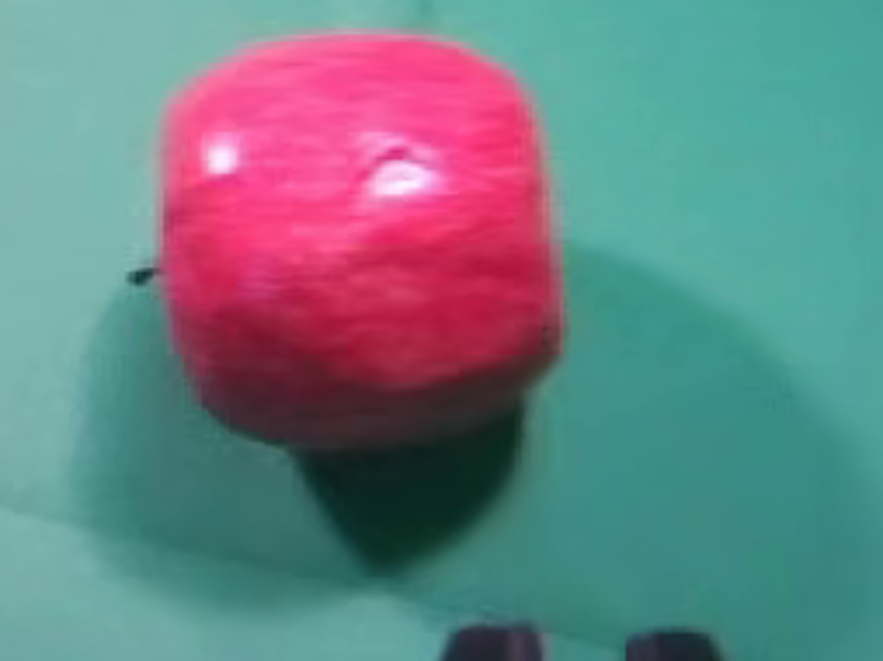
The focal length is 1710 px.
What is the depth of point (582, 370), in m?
0.350
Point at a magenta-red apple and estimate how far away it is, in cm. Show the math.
Pixel: (356, 238)
Edge pixels: (339, 37), (376, 446)
Size in the image = sqrt((376 - 339)^2 + (446 - 37)^2) = 411 px
Physical size: about 7.1 cm
Distance from the camera = focal length * physical size / size in the image = 1710 * 7.1 / 411 = 29.5 cm
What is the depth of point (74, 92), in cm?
37.6
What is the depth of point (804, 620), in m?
0.329
